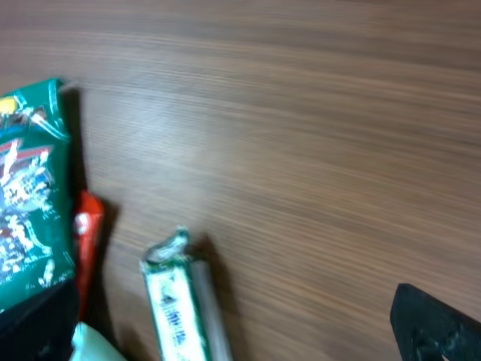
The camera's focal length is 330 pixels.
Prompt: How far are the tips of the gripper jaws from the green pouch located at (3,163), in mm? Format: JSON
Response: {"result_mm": 220}

